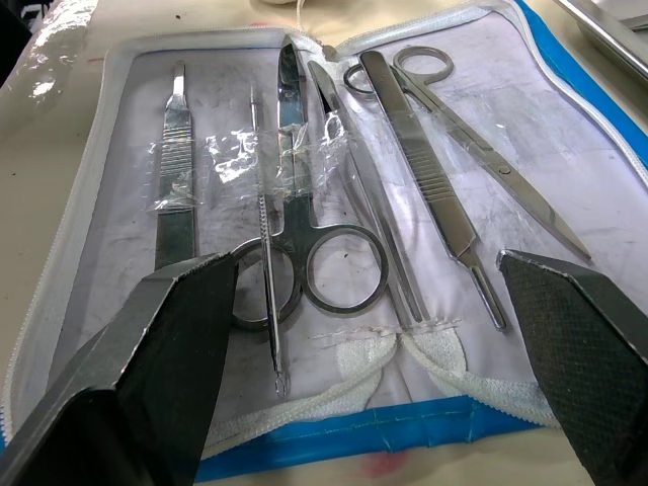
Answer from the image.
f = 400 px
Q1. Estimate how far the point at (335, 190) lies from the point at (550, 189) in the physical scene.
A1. approximately 6.4 cm

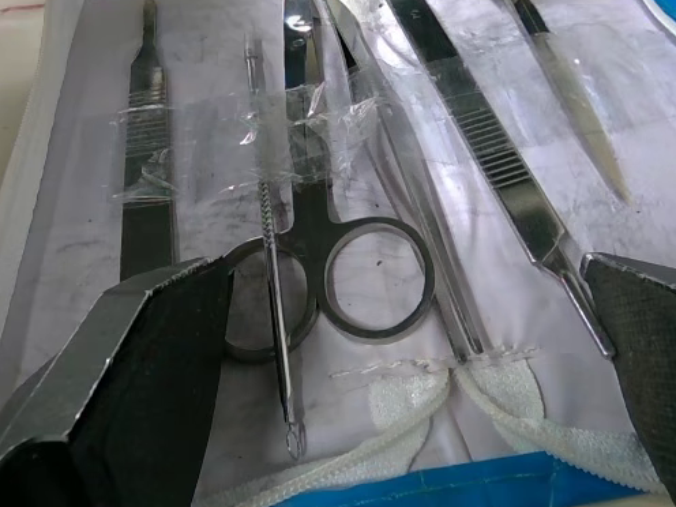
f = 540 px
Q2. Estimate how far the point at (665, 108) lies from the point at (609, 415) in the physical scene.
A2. approximately 8.0 cm

